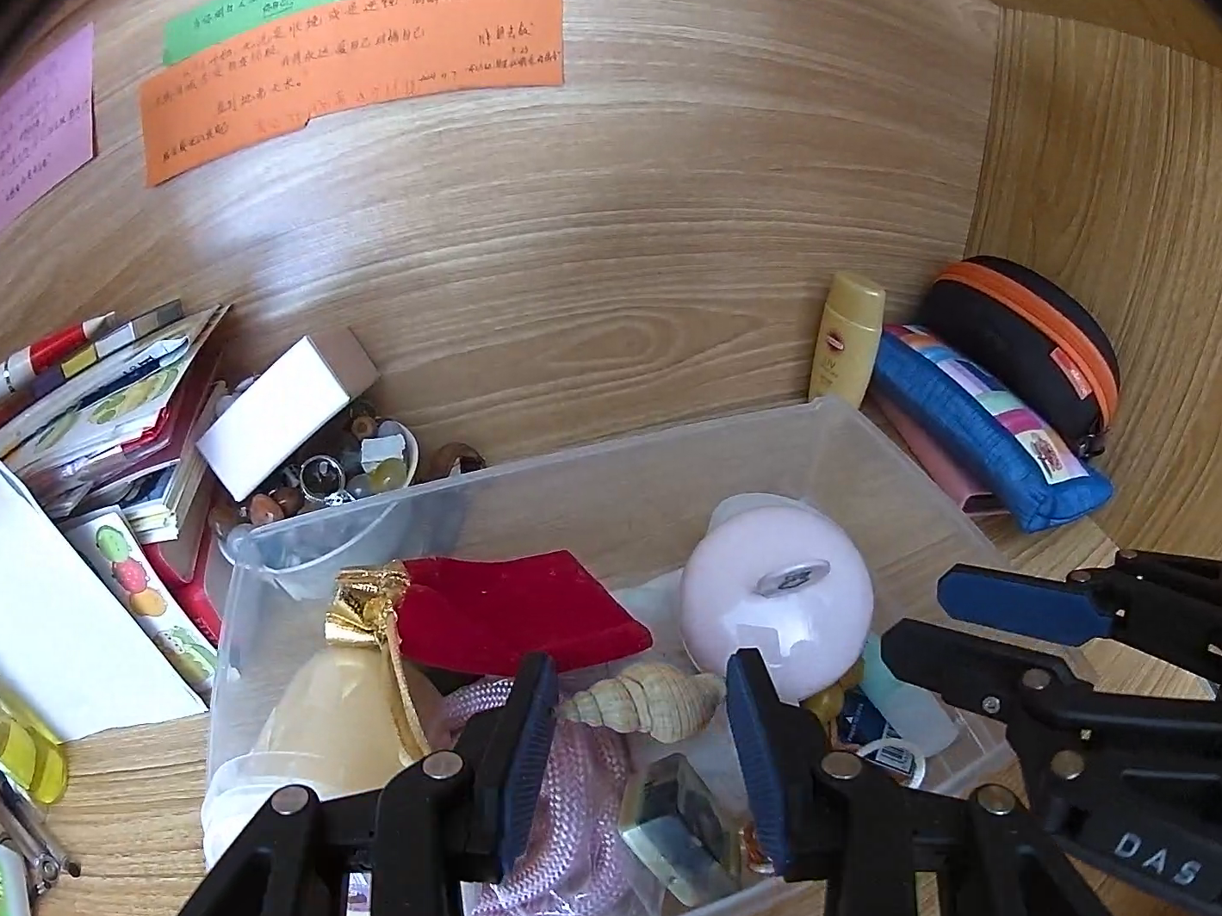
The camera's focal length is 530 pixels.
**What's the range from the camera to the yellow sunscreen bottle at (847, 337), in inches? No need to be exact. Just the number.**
12

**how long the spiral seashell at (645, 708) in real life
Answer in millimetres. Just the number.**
32

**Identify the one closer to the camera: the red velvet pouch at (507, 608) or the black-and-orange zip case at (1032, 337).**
red velvet pouch

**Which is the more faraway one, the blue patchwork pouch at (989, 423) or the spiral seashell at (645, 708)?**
blue patchwork pouch

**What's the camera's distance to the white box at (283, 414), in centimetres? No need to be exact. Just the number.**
17

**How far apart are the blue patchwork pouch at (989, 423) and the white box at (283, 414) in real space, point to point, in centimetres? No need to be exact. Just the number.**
35

